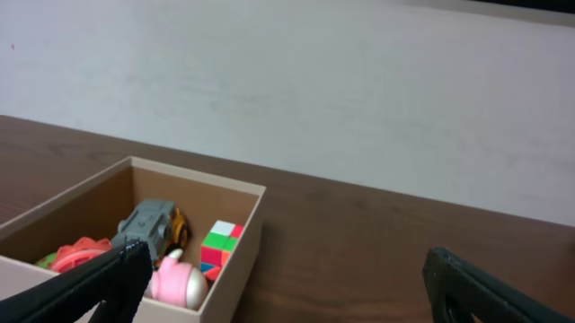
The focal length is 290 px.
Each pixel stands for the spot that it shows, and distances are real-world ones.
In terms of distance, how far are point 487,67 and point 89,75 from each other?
0.78 meters

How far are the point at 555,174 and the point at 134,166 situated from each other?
2.417 ft

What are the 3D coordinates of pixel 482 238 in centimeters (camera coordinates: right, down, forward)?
(34.4, 13.6, 50.4)

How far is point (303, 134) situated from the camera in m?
0.59

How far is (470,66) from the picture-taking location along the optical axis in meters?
0.51

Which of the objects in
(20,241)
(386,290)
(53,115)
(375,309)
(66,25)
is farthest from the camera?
(53,115)

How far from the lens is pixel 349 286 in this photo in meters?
0.36

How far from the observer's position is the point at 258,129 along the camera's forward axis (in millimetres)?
598

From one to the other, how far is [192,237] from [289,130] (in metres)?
0.29

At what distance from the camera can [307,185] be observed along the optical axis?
23.37 inches

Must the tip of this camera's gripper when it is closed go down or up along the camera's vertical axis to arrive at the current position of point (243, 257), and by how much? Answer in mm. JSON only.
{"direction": "down", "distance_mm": 61}

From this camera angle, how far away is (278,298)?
32.9 cm

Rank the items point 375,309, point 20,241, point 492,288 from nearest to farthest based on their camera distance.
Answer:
1. point 492,288
2. point 20,241
3. point 375,309

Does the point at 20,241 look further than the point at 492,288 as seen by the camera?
Yes

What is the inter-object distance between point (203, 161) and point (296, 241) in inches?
11.74

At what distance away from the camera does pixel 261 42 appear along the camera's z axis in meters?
0.53

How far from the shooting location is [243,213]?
14.44 inches

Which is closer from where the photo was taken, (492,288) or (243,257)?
(492,288)

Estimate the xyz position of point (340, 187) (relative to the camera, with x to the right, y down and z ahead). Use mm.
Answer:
(117, 56, 607)

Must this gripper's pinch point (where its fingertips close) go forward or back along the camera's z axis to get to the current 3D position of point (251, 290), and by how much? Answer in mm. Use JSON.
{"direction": "forward", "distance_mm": 239}

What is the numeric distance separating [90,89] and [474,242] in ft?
2.67

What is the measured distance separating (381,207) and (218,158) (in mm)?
354

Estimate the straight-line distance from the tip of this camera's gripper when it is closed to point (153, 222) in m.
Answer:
0.26

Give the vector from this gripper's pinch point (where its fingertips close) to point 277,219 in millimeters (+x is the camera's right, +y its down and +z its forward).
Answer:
(-12, 60, 375)

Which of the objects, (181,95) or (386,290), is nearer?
(386,290)

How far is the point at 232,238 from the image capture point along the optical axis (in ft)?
1.08

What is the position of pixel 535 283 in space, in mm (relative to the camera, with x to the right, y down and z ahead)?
(361, 178, 416)
